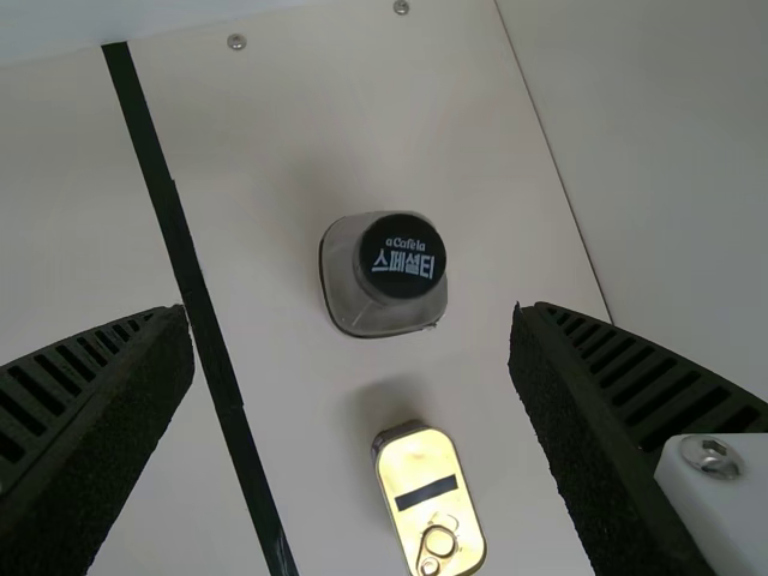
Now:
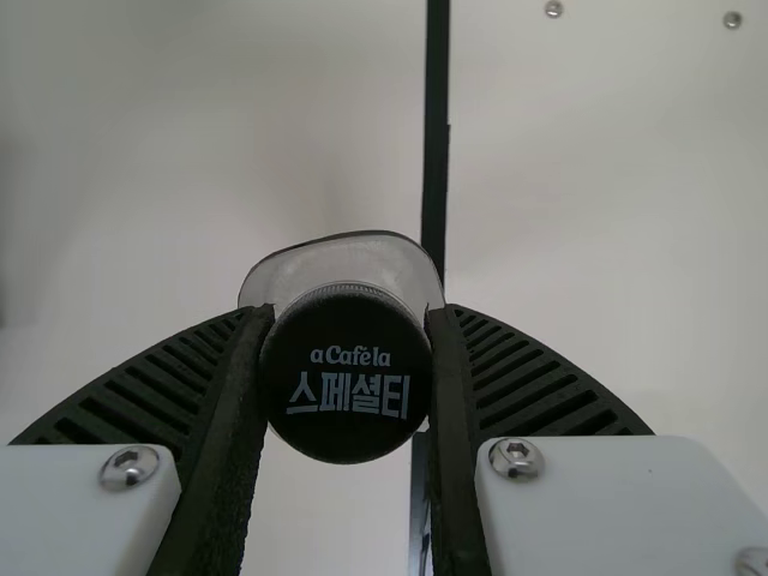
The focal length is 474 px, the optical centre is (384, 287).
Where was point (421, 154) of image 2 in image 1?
[154, 216]
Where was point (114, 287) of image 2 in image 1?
out of view
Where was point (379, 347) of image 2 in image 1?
moved
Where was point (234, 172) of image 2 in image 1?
out of view
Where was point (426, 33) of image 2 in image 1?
[119, 100]
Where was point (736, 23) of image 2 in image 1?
[404, 8]
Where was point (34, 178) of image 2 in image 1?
out of view
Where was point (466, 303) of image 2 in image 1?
[247, 340]
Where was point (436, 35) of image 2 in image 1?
[129, 99]
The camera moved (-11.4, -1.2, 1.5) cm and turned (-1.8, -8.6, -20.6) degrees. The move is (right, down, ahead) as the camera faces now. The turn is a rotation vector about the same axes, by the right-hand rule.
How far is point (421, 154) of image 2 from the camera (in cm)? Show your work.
Same point in image 1: (154, 216)
Lens distortion: small
Corrected for the turn = (154, 216) rotated by (1.8, 8.6, 20.6) degrees = (273, 144)
Shift in x = 273 - 421 = -148 px
Pixels from centre = 273 - 384 = -111 px
Depth = (focal length · move right - pixels from centre · move ahead) / shift = (474 · (-11.4) - (-111) · 1.5) / (-148) = (-5403.6 - (-166.5)) / (-148) = -5237.1 / (-148) = 35.4 cm
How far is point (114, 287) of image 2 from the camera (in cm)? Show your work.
Same point in image 1: out of view, so can't triangulate
Estimated depth ≈ 33.8 cm
